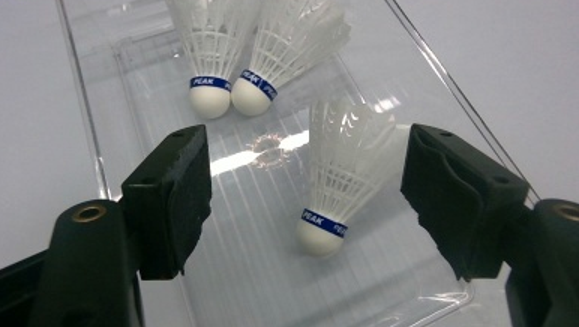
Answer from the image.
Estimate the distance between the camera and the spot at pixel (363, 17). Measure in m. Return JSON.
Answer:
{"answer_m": 0.258}
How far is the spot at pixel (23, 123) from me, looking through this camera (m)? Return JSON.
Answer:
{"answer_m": 0.213}
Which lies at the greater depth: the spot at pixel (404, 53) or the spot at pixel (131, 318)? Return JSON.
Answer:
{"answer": "spot at pixel (404, 53)"}
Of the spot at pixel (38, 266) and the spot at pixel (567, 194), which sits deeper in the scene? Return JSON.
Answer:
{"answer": "spot at pixel (567, 194)"}
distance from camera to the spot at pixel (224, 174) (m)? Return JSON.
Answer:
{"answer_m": 0.203}
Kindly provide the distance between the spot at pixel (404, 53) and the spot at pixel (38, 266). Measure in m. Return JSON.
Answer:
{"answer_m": 0.251}
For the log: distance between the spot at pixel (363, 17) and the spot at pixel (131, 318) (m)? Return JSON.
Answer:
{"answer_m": 0.265}
